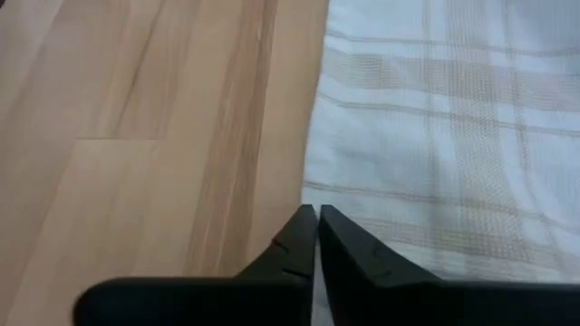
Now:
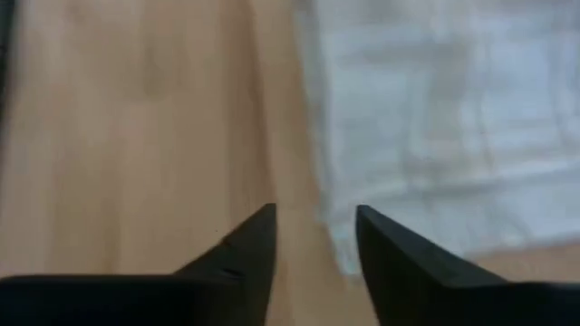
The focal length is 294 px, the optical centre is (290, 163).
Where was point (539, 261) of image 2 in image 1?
out of view
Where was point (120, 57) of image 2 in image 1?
[94, 74]
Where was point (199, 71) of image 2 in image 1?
[183, 115]
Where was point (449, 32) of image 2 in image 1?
[515, 145]
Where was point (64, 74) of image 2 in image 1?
[20, 77]
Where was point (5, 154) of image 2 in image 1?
out of view
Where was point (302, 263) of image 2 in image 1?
out of view
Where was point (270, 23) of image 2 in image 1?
[285, 78]
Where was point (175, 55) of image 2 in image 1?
[159, 88]
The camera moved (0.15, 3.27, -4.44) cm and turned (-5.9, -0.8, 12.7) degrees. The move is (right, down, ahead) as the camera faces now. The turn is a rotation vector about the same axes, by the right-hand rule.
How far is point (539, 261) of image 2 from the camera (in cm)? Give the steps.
Match in image 1: out of view, so can't triangulate
Depth by eye ≈ 12.8 cm
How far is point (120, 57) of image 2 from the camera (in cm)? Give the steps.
Match in image 1: (94, 74)
Lens distortion: small
With the camera's turn undone = (94, 74) rotated by (5.9, 0.8, -12.7) degrees = (76, 88)
Shift in x = 76 - 120 = -44 px
Pixels from centre = 76 - 290 = -214 px
Depth = (focal length * move right - pixels from centre * move ahead) / shift = (294 * 0.15 - (-214) * (-4.44)) / (-44) = (44.1 - 950.16) / (-44) = -906.06 / (-44) = 20.6 cm
